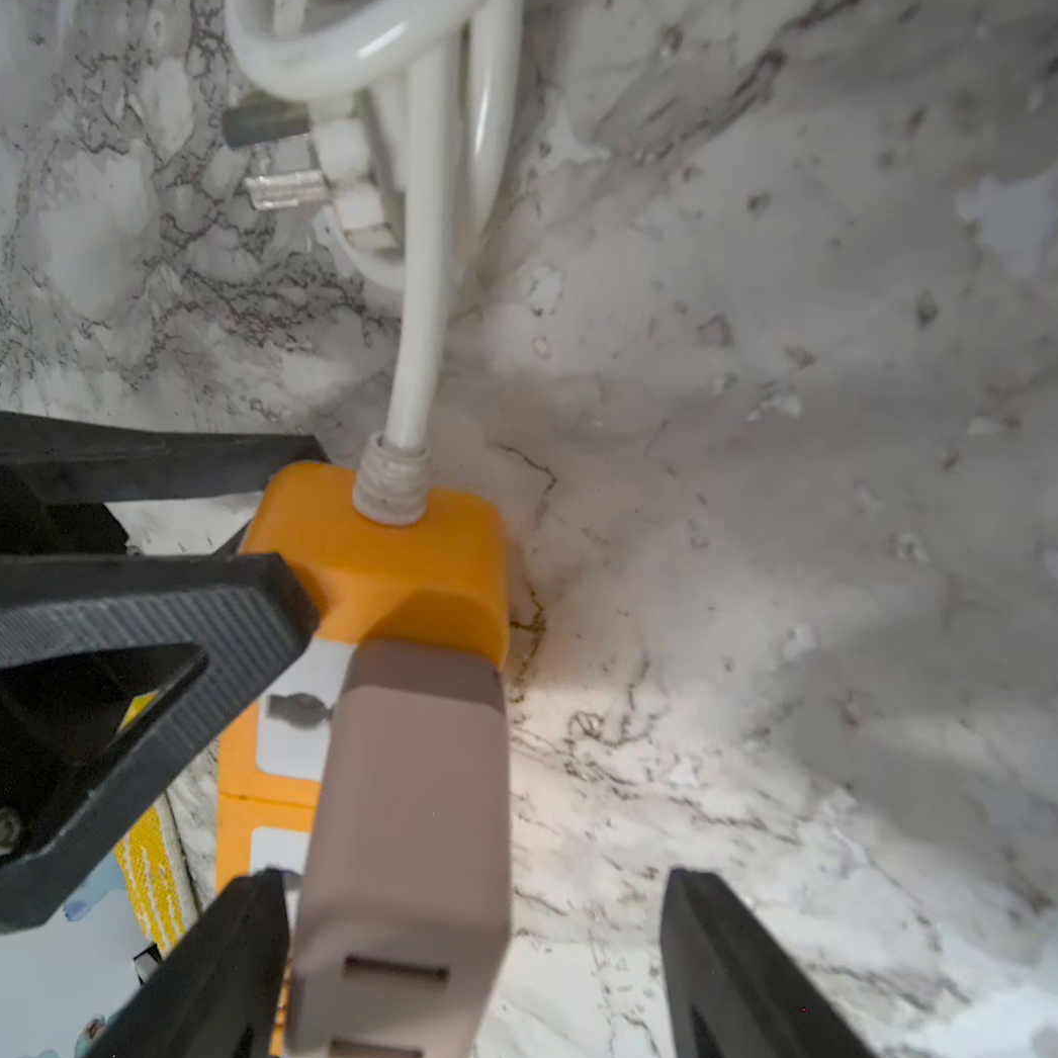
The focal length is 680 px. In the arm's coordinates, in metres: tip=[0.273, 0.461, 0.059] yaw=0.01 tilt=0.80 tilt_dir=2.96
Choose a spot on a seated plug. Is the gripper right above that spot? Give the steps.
Seated plug: pixel (407, 822)
Going straight down, the gripper lands at: (458, 920)
Offset right in the image: about -0.003 m
Offset up in the image: about 0.018 m
Image right, in the arm's axes = (cos(yaw), sin(yaw)) = (cos(0.01), sin(0.01)) = (1.000, 0.010)
Image up, in the arm's axes = (-sin(yaw), cos(yaw)) = (-0.010, 1.000)
Move = offset right * image right + offset up * image up = -0.003 * (1.000, 0.010) + 0.018 * (-0.010, 1.000) = (-0.003, 0.018) m
Target = tip + move = (0.273, 0.461) + (-0.003, 0.018) = (0.270, 0.479) m
Distance to move = sqrt((-0.003)^2 + 0.018^2) = 0.018 m
Lined up (within 0.02 m)? 0.018 < 0.02, so yes
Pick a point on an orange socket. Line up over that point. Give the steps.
Orange socket: pixel (382, 561)
Going straight down, the gripper lands at: (458, 920)
Offset right in the image: about -0.030 m
Offset up in the image: about 0.038 m
Image right, in the arm's axes = (cos(yaw), sin(yaw)) = (cos(0.01), sin(0.01)) = (1.000, 0.010)
Image up, in the arm's axes = (-sin(yaw), cos(yaw)) = (-0.010, 1.000)
Move = offset right * image right + offset up * image up = -0.030 * (1.000, 0.010) + 0.038 * (-0.010, 1.000) = (-0.030, 0.038) m
Target = tip + move = (0.273, 0.461) + (-0.030, 0.038) = (0.243, 0.499) m
Distance to move = sqrt((-0.030)^2 + 0.038^2) = 0.048 m
Lined up to begin with (within 0.02 m)? 0.048 >= 0.02, so no
